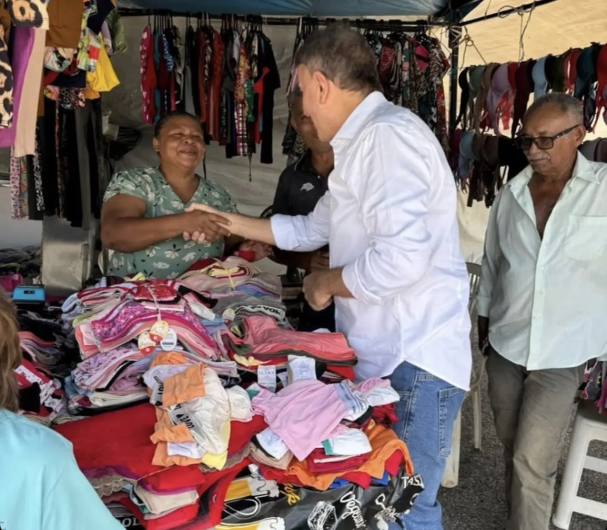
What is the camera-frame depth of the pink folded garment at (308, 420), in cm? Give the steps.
Edges: (280, 438), (342, 382)
Actual span across the line of sight ≈ 21.2 cm
Apparent span = √((342 − 280)² + (438 − 382)²) = 84 px
Focal length ≈ 610 px
Distance from the camera = focal length × actual span ÷ apparent span = 610 × 21.2 ÷ 84 = 154.0 cm
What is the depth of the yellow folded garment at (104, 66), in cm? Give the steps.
Edges: (102, 45), (102, 92)
Actual span across the line of sight ≈ 27.3 cm
Apparent span = 92 − 45 = 47 px
Distance from the camera = focal length × actual span ÷ apparent span = 610 × 27.3 ÷ 47 = 354.3 cm
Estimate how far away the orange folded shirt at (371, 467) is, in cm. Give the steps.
Edges: (287, 469), (407, 447)
Actual span across the line of sight ≈ 30.6 cm
Apparent span = √((407 − 287)² + (469 − 447)²) = 122 px
Distance from the camera = focal length × actual span ÷ apparent span = 610 × 30.6 ÷ 122 = 153.0 cm
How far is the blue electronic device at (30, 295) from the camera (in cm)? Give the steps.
Edges: (12, 294), (45, 295)
Actual span across the line of sight ≈ 13.1 cm
Apparent span = √((45 − 12)² + (295 − 294)²) = 33 px
Distance from the camera = focal length × actual span ÷ apparent span = 610 × 13.1 ÷ 33 = 242.2 cm
